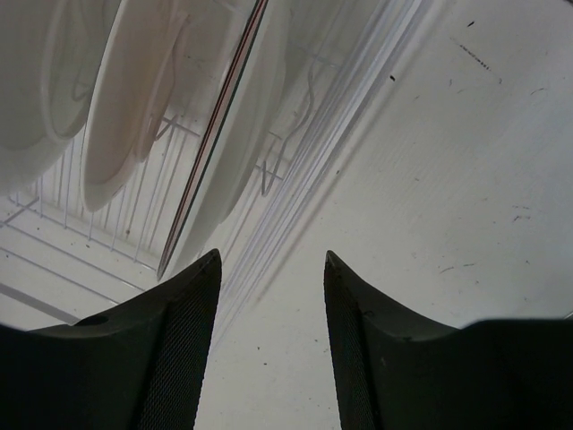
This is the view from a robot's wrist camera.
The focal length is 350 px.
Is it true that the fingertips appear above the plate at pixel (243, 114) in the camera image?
No.
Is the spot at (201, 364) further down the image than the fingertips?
Yes.
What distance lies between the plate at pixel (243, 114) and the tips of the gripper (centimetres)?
6.2 cm.
